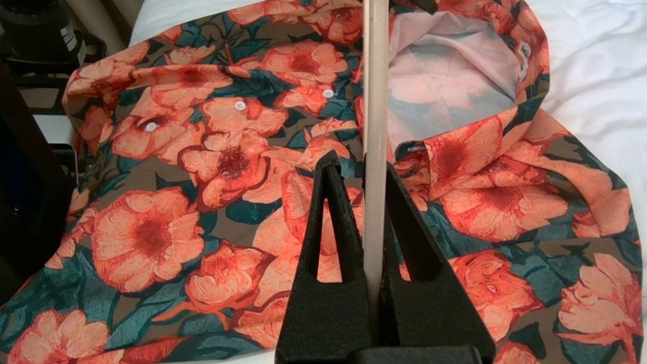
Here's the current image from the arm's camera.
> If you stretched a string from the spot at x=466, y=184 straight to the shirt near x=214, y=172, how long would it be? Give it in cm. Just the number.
24.4
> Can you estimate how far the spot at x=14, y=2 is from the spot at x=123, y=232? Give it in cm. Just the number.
44.8
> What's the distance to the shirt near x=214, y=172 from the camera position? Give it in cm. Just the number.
38.8
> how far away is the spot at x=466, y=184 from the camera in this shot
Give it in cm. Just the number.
32.5
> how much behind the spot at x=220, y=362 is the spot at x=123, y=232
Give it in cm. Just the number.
6.6
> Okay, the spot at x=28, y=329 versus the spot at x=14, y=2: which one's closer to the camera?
spot at x=28, y=329
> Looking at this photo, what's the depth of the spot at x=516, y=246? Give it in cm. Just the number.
28.0
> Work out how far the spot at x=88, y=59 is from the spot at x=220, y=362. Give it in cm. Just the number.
59.7
